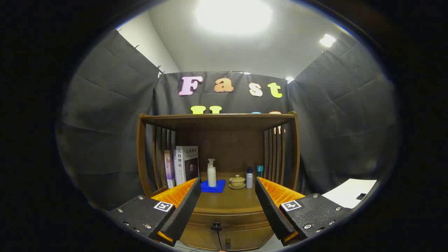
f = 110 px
what depth is the wooden cabinet at pixel (224, 210) at
Tell me briefly. Answer: Depth: 12.7 inches.
Along the viewing direction, how far away is the white pump bottle at pixel (211, 173)? Tell me briefly. Answer: Around 21.3 inches.
How far does the camera sit from the small silver bottle at pixel (249, 178)? Tell me briefly. Answer: 20.3 inches, roughly.
how far away is the small silver bottle at pixel (249, 178) from the wooden cabinet at pixel (224, 210)
Tell me briefly. Answer: Looks like 9.3 inches.
If you stretched a string from the spot at pixel (266, 172) straight to the white pump bottle at pixel (211, 173), how long would it be? Tell me briefly. Answer: Close to 12.1 inches.
At what distance from the camera does the spot at pixel (266, 172) appear? Tell me briefly. Answer: Approximately 23.1 inches.
Which object lies further away from the lens, the spot at pixel (237, 110) or the spot at pixel (217, 202)? Tell me briefly. Answer: The spot at pixel (237, 110), I'd say.
